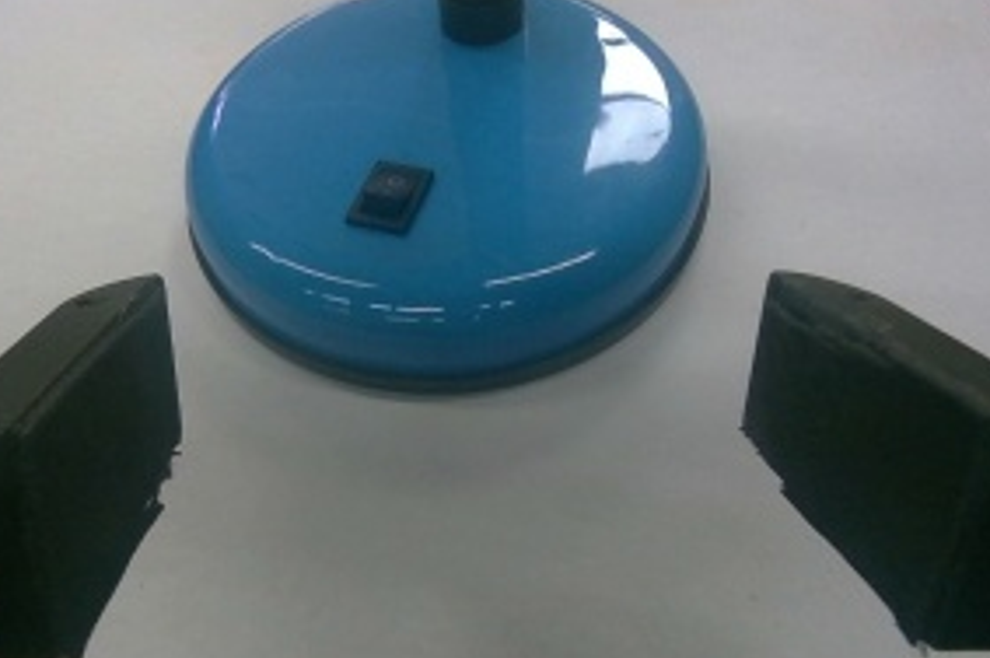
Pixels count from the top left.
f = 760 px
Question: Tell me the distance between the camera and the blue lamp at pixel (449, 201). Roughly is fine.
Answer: 18 cm

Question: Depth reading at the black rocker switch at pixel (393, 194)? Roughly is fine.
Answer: 18 cm

